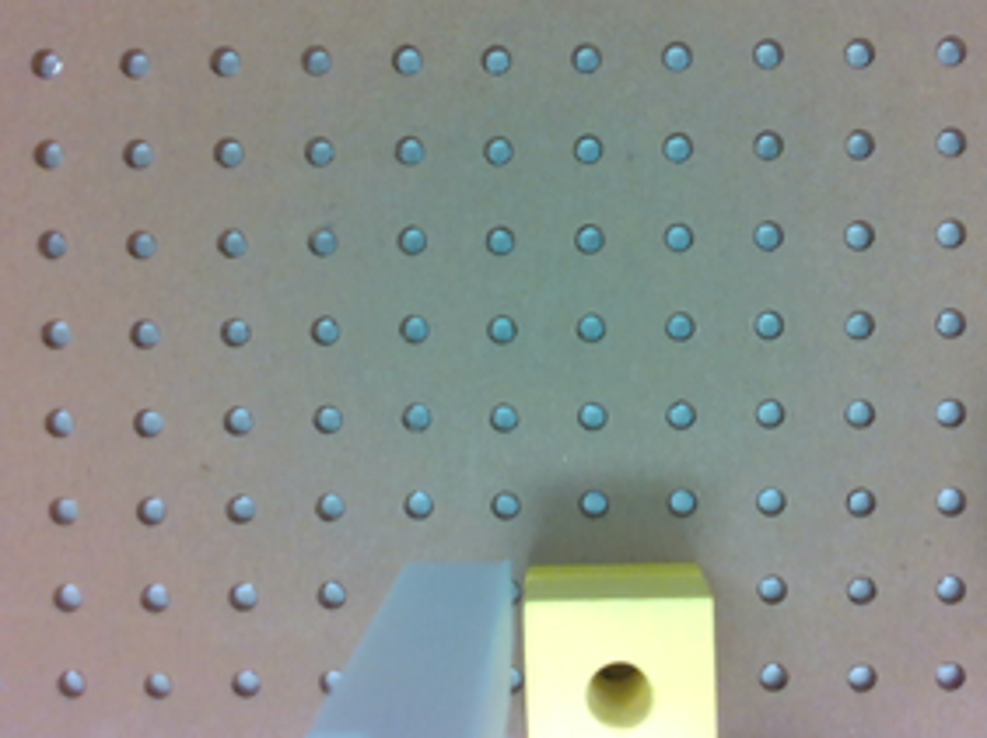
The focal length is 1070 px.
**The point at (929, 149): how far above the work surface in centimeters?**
0.0 centimetres

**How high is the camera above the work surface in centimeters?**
30.5 centimetres

